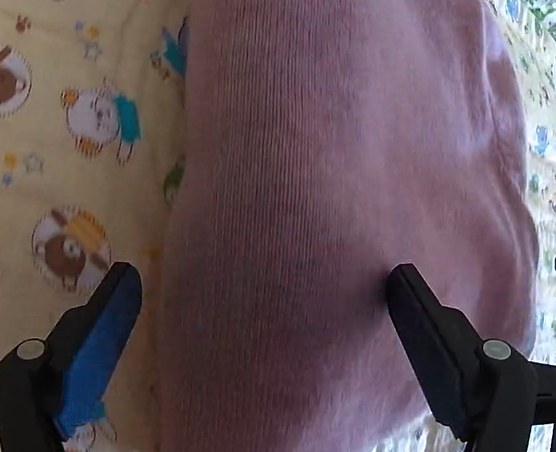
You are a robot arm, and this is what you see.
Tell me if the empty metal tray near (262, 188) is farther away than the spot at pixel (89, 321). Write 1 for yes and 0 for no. This image doesn't seem to have an empty metal tray in it.
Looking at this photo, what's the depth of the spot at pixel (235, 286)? Roughly 11.9 cm.
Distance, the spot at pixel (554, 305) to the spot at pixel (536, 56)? Roughly 31.8 cm.
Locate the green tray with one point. I don't see any green tray in this image.
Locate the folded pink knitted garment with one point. (335, 129)
